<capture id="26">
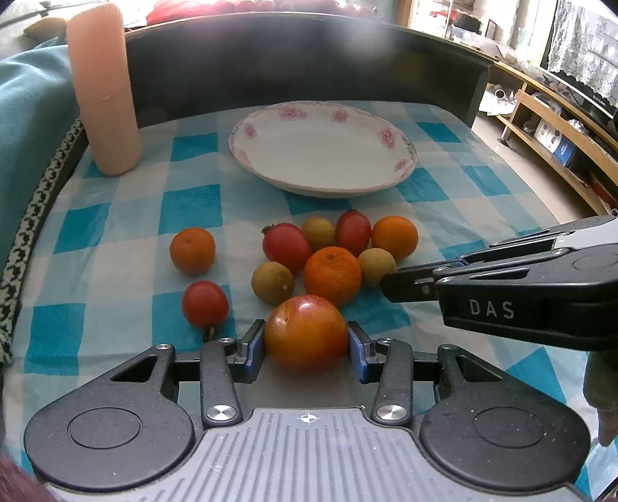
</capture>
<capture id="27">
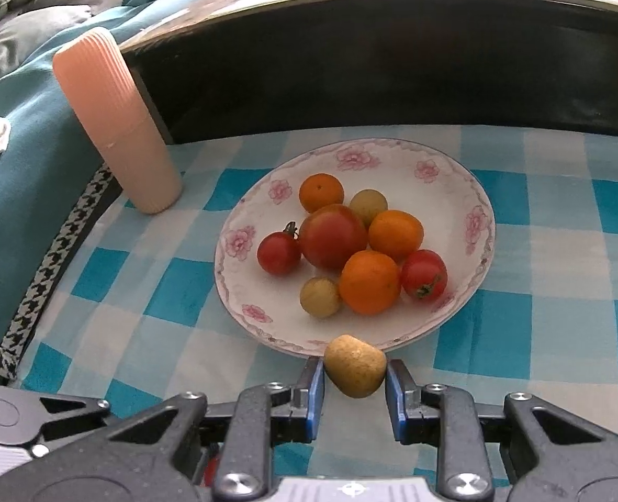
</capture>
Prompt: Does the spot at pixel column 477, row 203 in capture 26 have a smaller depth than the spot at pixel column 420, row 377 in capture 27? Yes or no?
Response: No

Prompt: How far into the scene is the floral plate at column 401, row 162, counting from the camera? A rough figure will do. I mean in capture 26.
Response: About 26 cm

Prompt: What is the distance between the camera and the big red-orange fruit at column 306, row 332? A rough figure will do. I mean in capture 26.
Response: About 13 cm

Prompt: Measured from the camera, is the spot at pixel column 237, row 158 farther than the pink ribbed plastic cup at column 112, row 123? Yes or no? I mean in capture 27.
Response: Yes

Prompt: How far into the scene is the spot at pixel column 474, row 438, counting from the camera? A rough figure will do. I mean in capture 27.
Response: About 7 cm

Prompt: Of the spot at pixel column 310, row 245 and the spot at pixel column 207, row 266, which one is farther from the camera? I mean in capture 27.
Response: The spot at pixel column 207, row 266

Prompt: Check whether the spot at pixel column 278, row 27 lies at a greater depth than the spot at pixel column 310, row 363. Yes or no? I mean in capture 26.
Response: Yes

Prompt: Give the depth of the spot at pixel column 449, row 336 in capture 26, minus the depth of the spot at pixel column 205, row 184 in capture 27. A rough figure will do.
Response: -20 cm

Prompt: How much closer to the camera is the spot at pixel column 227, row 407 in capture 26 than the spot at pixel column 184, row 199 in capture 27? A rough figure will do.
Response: 31 cm

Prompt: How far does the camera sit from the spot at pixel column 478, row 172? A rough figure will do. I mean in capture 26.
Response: About 31 cm

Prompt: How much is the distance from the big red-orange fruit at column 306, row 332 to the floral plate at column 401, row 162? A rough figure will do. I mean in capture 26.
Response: About 21 cm

